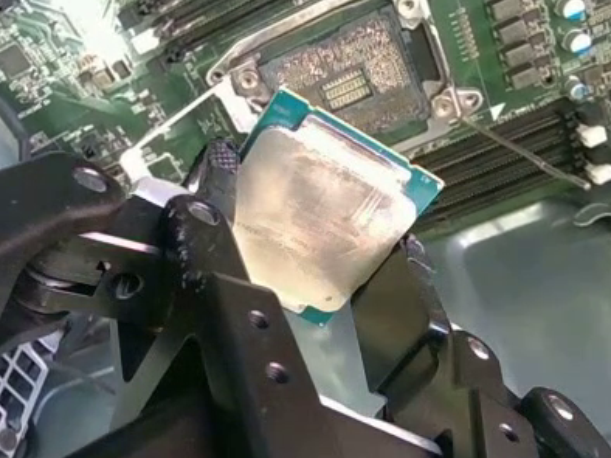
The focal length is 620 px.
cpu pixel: x=320, y=207
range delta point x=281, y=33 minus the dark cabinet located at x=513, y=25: Not in the image.
